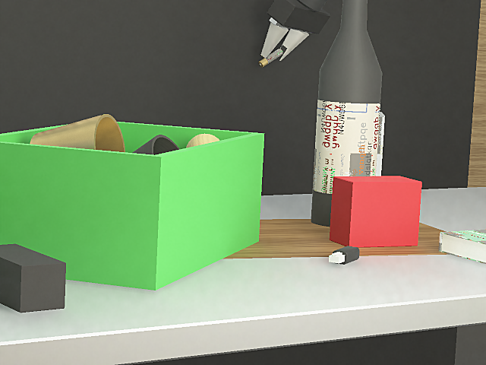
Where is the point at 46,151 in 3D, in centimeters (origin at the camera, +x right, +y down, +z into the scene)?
(-17.8, -2.8, 120.1)

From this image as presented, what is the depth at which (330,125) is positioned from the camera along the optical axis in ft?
5.176

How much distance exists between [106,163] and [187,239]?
0.387ft

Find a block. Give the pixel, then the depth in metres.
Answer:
(30, 280), 1.075 metres

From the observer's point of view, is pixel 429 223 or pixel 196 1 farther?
pixel 196 1

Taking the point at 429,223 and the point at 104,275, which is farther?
the point at 429,223

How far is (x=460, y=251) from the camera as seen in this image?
1431 millimetres

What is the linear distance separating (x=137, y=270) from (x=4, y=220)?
0.457ft

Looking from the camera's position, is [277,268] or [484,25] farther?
[484,25]

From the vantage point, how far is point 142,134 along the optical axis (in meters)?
1.483

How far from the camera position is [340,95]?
5.145 feet

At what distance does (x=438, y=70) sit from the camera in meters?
2.245

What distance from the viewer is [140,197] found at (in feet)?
3.857

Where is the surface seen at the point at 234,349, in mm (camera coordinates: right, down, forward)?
(-7, 138, 1093)

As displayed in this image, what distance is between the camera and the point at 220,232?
1.337m

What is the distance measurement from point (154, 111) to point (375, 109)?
18.58 inches

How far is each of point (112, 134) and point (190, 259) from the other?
6.05 inches

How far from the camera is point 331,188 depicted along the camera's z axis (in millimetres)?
1584

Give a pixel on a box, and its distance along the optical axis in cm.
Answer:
(375,211), 145.7 cm
